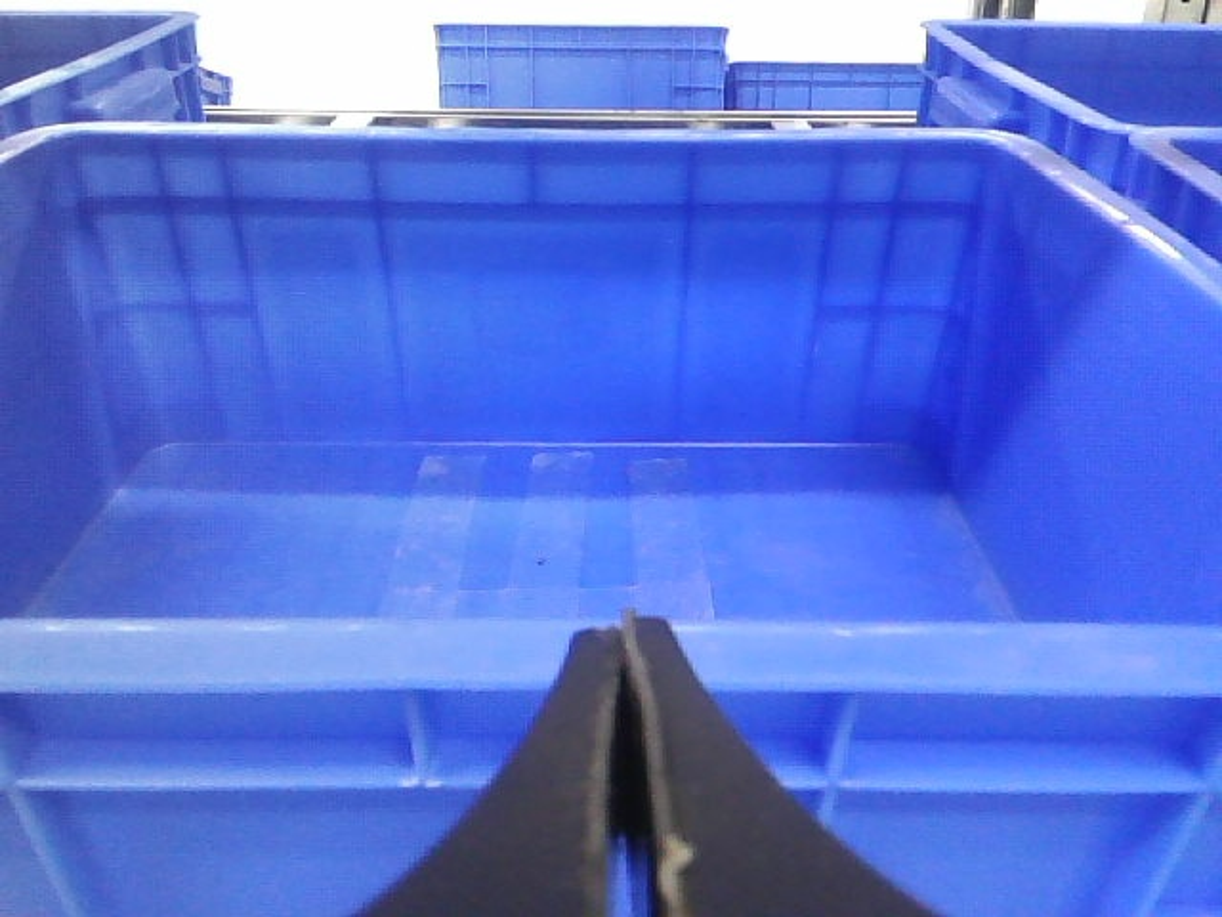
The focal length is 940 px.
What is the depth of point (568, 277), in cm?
43.9
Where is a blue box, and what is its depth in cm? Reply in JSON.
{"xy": [757, 86], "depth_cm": 175.9}
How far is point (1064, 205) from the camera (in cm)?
35.6
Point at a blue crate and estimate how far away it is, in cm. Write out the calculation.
Location: (493, 65)
Edges: (439, 66), (724, 68)
Apparent size = √((724 − 439)² + (68 − 66)²) = 285 px
True size ≈ 43.1 cm
Distance = focal length × true size / apparent size = 940 × 43.1 / 285 = 142.2 cm
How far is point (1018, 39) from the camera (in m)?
0.701
